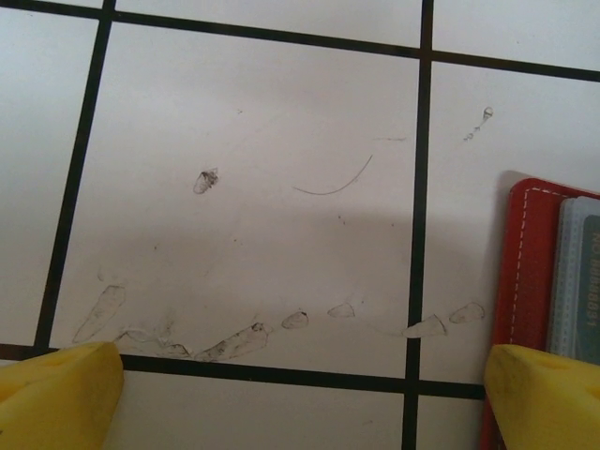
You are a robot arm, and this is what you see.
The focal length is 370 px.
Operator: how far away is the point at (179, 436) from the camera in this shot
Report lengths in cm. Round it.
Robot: Approximately 10 cm.
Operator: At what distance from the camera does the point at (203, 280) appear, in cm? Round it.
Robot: Approximately 10 cm.
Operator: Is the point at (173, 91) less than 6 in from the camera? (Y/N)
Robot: Y.
